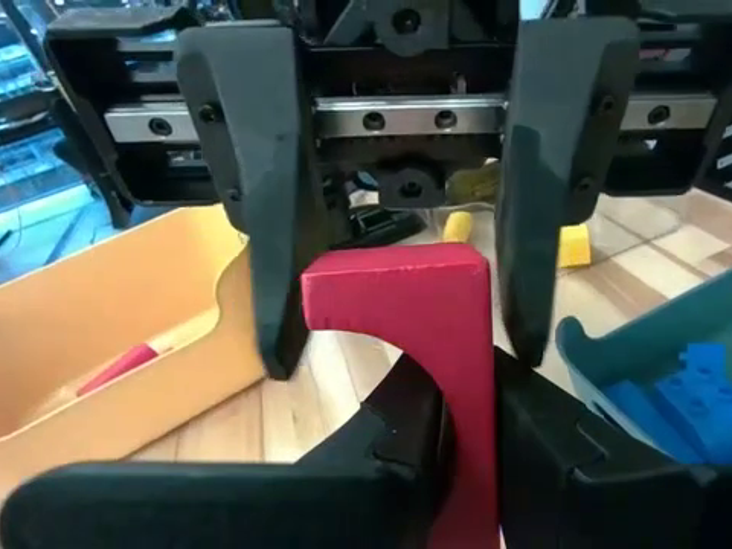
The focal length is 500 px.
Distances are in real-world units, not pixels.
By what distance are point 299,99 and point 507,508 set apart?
96mm

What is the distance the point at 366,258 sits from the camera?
0.285ft

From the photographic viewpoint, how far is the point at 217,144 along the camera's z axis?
133mm

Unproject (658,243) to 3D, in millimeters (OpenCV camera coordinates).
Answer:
(266, -29, 426)

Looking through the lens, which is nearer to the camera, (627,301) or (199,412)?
(627,301)

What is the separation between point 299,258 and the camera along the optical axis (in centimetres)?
10.2

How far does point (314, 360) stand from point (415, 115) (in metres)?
0.34

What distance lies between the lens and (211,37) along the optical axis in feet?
0.38

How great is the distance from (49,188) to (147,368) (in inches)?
164.62

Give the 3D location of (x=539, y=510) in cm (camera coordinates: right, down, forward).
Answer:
(2.3, 3.2, 6.4)

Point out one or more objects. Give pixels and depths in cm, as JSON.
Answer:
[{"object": "arched block", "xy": [471, 435], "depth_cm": 8.2}]

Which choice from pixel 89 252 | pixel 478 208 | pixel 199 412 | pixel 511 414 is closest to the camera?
pixel 511 414

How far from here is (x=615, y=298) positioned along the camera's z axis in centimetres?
38.8

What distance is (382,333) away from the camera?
0.08m

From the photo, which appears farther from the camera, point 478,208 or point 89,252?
point 478,208

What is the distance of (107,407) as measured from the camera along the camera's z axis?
0.39 metres

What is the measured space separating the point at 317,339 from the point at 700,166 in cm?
37.0

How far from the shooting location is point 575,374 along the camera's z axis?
24.7 cm
